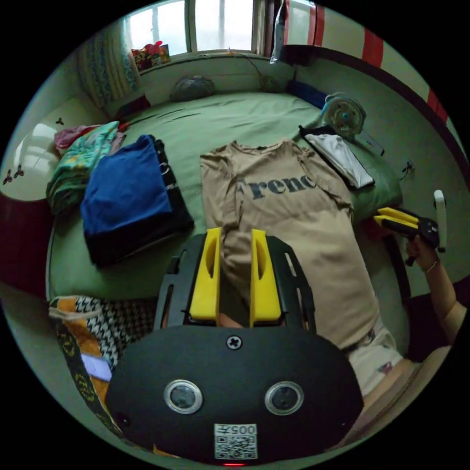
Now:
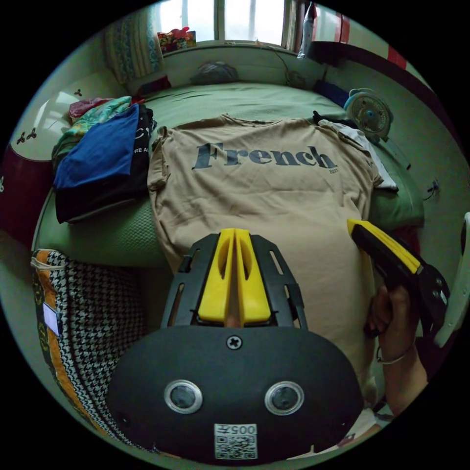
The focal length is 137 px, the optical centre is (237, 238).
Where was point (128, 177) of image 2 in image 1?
[171, 214]
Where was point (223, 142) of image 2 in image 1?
[242, 174]
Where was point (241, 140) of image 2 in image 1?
[256, 170]
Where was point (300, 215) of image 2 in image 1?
[313, 230]
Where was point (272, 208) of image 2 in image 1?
[295, 228]
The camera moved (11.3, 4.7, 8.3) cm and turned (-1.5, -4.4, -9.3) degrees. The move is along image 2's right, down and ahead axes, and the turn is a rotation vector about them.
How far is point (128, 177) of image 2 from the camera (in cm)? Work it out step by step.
In image 1: (171, 214)
Lens distortion: too large to triangulate
Depth by eye ≈ 22.0 cm
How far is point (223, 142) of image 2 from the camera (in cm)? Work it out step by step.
In image 1: (242, 174)
Lens distortion: too large to triangulate
Depth by eye ≈ 29.9 cm
